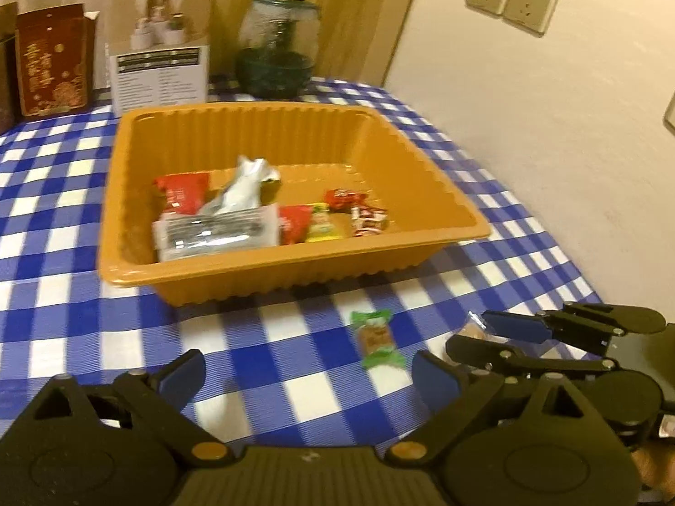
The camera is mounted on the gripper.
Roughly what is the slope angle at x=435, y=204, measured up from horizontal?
~76°
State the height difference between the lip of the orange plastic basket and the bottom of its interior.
~64 mm
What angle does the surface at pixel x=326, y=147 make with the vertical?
~16°
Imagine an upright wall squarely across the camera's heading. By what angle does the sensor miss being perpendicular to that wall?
~47°
